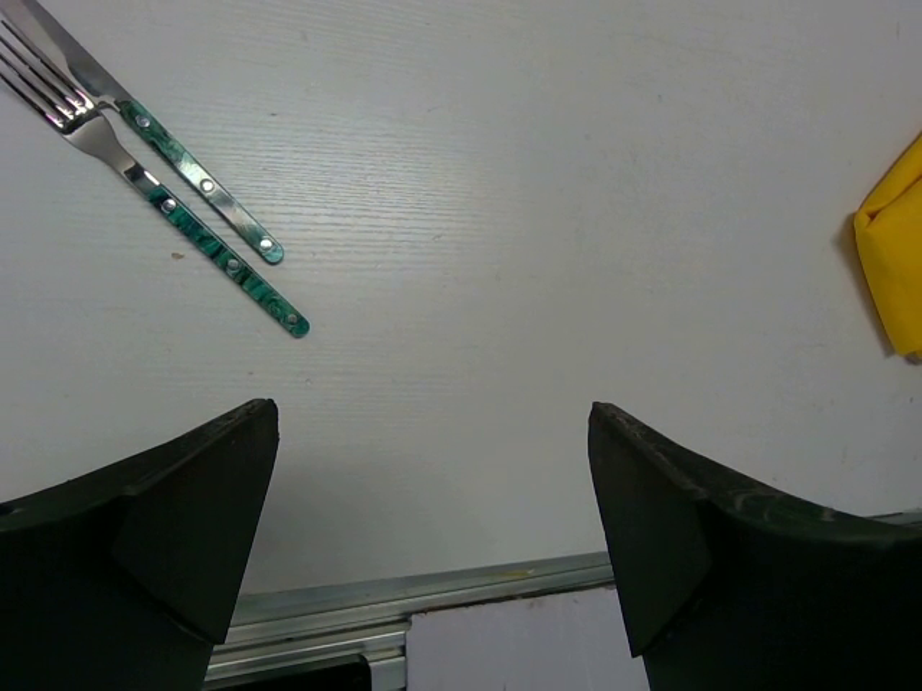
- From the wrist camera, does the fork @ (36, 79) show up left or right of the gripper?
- left
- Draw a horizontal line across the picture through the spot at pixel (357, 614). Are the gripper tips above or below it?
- above
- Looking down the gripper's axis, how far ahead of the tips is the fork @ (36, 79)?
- 217 mm
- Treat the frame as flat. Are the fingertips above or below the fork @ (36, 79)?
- below
